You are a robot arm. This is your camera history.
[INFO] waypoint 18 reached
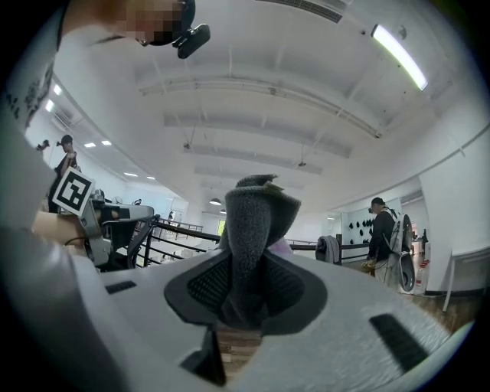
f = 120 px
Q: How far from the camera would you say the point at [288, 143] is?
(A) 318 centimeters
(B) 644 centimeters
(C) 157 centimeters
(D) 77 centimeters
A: (A)
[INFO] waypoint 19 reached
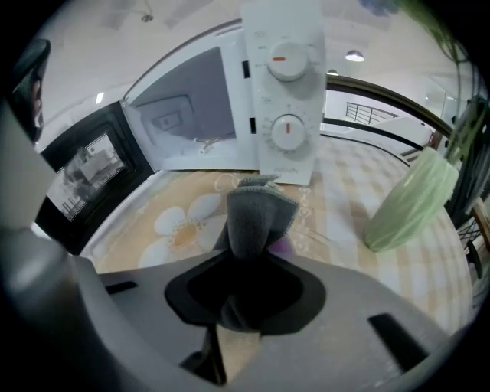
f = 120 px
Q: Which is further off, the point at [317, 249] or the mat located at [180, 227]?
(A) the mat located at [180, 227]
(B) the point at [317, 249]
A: (A)
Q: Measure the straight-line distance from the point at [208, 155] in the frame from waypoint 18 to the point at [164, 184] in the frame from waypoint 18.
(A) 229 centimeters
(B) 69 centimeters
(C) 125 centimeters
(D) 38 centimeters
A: (A)
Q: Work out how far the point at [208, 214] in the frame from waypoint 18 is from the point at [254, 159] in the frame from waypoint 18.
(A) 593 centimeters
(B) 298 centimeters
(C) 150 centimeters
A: (A)
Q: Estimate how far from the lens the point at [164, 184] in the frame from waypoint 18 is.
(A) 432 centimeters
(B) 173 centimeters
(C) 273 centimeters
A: (A)
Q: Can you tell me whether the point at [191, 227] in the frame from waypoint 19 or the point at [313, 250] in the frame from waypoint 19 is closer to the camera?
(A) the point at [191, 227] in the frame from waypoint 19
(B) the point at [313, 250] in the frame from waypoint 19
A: (B)
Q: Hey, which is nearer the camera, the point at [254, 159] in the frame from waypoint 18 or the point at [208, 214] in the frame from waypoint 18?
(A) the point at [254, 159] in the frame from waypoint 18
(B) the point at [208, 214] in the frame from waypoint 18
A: (A)
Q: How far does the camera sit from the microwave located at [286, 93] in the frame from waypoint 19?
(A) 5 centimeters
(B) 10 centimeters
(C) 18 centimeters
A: (B)
